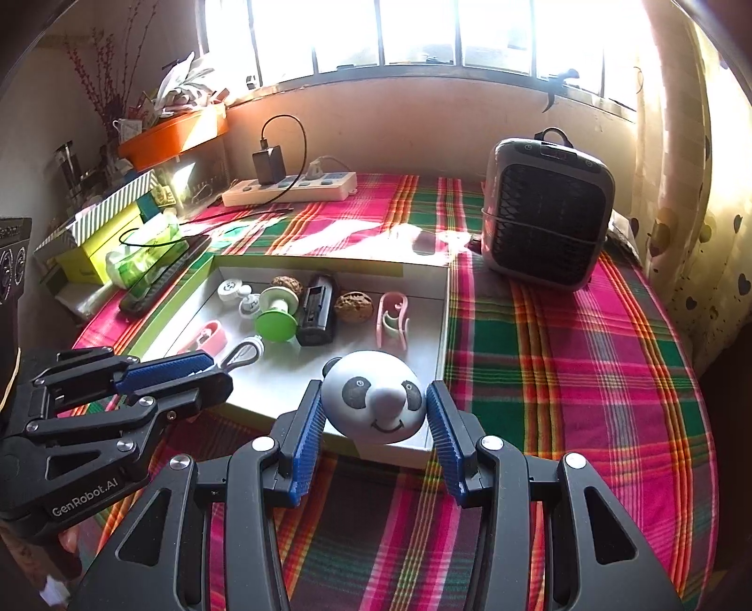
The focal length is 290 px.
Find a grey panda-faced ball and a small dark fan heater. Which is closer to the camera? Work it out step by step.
Grey panda-faced ball: pixel (372, 397), depth: about 10.3 cm
Small dark fan heater: pixel (549, 196), depth: about 18.6 cm
Comparison: 10.3 < 18.6
Closer: grey panda-faced ball
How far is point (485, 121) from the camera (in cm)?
40.0
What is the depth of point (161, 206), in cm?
50.8
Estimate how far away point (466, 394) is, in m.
0.181
